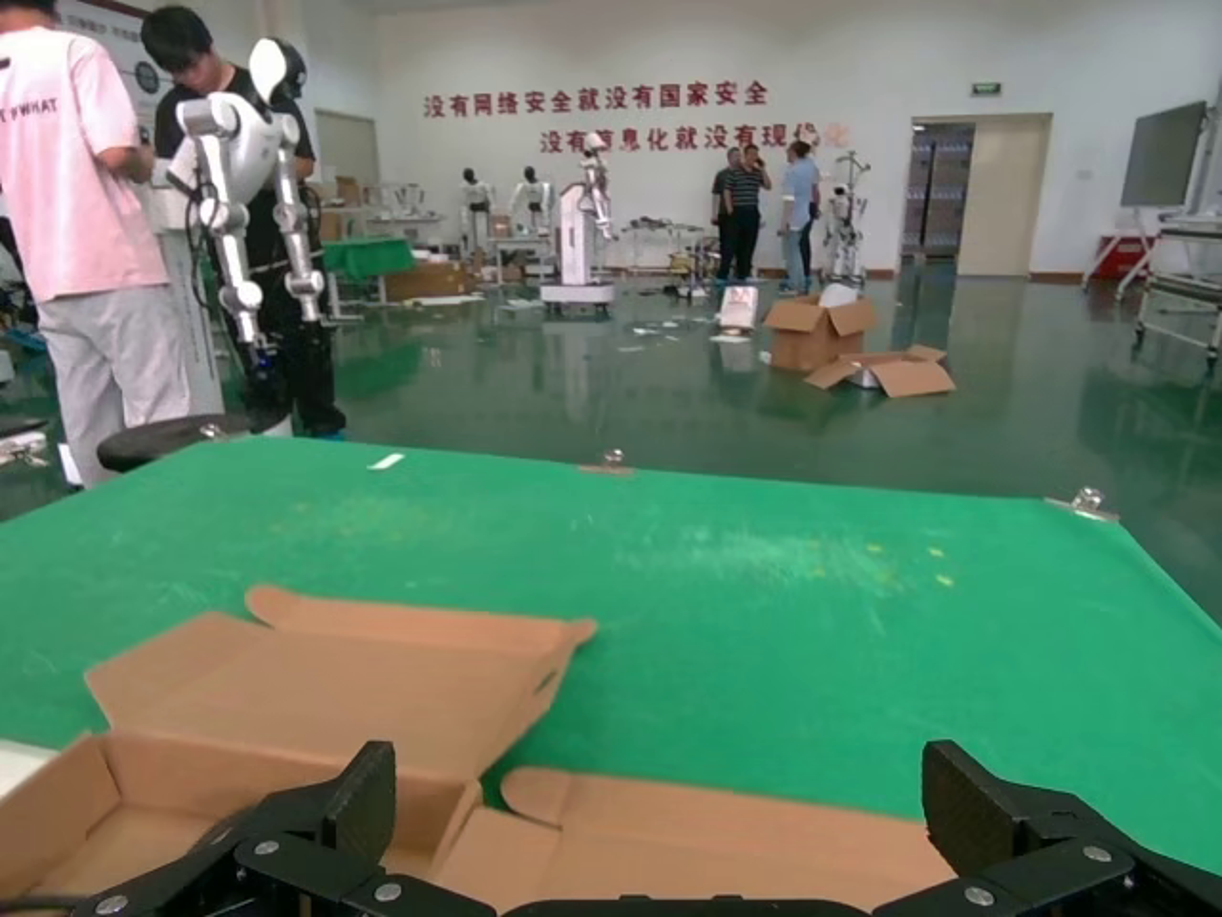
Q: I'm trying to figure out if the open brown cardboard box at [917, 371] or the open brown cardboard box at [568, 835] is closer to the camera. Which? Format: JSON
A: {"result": "open brown cardboard box at [568, 835]"}
